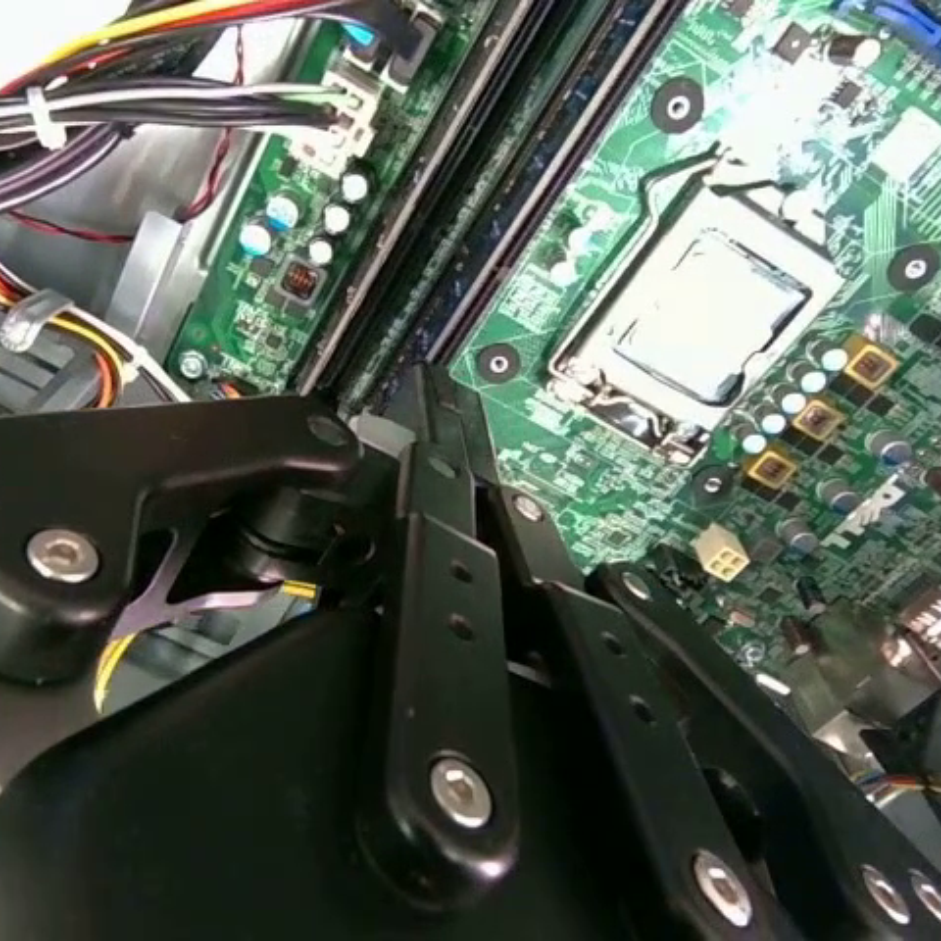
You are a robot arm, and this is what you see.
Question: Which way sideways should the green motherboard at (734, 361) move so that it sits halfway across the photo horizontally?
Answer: Left

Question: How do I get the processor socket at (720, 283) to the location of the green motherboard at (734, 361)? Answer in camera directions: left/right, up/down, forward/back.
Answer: Right by 0.8 cm, down by 1.8 cm, forward by 1.0 cm

